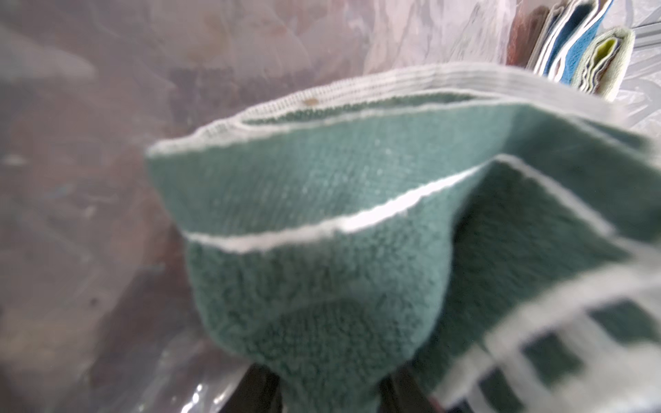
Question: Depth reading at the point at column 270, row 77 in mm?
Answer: The scene depth at the point at column 270, row 77 is 82 millimetres.

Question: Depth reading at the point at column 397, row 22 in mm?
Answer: The scene depth at the point at column 397, row 22 is 118 millimetres.

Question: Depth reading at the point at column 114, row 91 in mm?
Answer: The scene depth at the point at column 114, row 91 is 58 millimetres.

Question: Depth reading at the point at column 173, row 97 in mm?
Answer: The scene depth at the point at column 173, row 97 is 66 millimetres.

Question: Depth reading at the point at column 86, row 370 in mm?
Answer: The scene depth at the point at column 86, row 370 is 63 millimetres.

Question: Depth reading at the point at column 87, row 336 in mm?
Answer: The scene depth at the point at column 87, row 336 is 62 millimetres.

